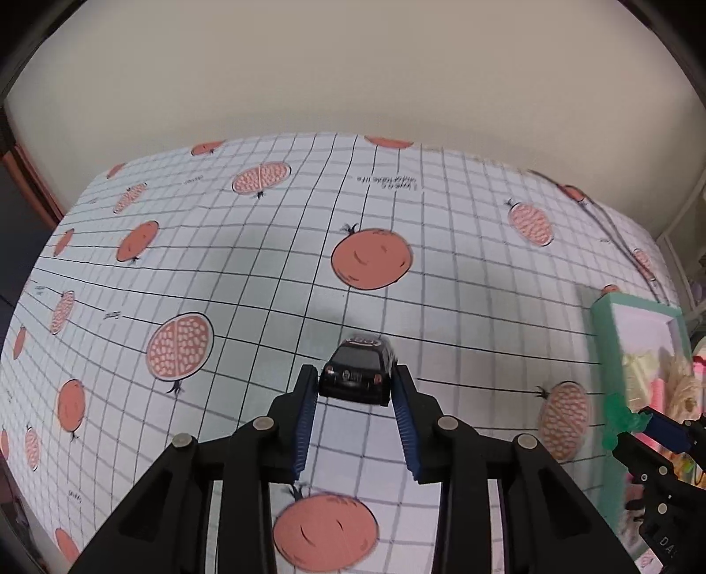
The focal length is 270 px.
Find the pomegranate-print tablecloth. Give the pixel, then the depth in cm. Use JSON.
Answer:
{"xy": [247, 283], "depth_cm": 22.1}

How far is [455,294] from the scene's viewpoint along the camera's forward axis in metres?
0.21

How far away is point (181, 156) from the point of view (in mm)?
349

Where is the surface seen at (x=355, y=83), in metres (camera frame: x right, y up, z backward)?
(0.006, 0.310, -0.290)

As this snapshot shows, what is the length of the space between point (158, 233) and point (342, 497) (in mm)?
332

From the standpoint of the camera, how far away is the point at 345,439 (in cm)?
16.1

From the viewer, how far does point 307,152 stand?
0.32 meters

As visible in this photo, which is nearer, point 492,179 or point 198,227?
point 198,227

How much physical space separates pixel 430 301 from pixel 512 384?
94 mm

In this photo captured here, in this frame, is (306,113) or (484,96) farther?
(306,113)

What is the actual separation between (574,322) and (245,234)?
1.099 feet

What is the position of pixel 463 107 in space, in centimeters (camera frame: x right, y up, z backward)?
(16.0, 28.0, -28.9)

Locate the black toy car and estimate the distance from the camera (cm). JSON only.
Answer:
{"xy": [358, 374], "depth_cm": 11.1}

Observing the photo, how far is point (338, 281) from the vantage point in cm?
21.9

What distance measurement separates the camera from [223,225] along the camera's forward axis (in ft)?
0.84

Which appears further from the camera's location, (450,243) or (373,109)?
(373,109)

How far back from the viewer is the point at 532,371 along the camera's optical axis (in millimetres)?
176

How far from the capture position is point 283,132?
363 millimetres

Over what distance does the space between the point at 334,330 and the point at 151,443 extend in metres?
0.18
